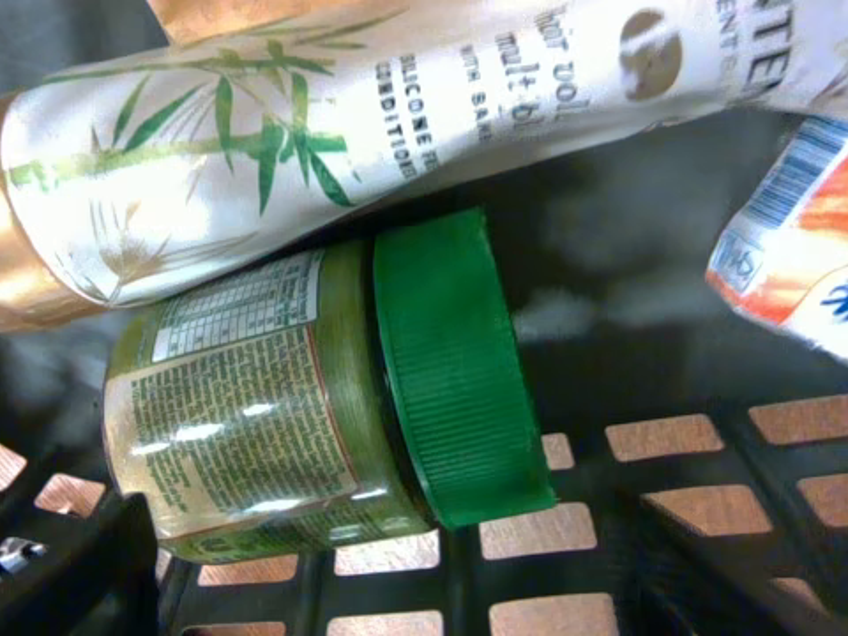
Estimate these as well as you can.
### Lateral offset, tool tip to the ribbed green cap?
Right 1.5 cm

### How far does the TCP still need to travel forward to reach the level of the jar at (320, 426)?
~1.0 cm

### Camera frame question: should the TCP go up or down to point at the ribbed green cap?
Up

### What lateral offset separates the orange packet from the gripper's fingertips?
Right 9.8 cm

### Vertical misalignment, gripper frame, to the jar at (320, 426): how much and which way?
Up 1.2 cm

### Is the orange packet higher or lower than the gripper's aim point in the wrist camera, and by what distance?
Up 2.8 cm

### Along the line the hand is pointing, how far ahead of the fingertips does the orange packet lie?
~4.6 cm

